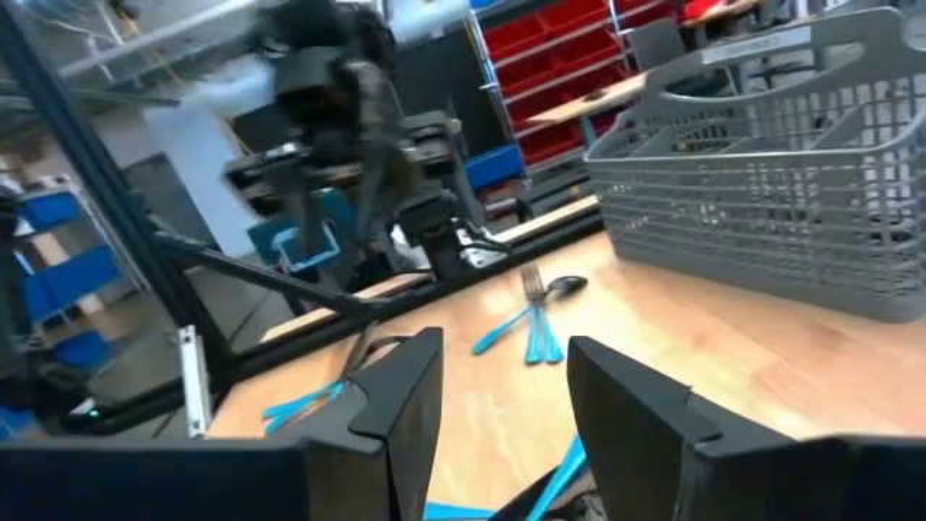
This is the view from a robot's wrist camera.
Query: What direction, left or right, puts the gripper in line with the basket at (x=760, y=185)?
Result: right
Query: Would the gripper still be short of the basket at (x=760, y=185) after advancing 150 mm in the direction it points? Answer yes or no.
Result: yes
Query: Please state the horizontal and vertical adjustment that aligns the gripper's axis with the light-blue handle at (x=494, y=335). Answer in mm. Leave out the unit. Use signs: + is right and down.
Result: [20, 201]
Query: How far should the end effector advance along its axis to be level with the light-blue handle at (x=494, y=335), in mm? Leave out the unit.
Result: 360
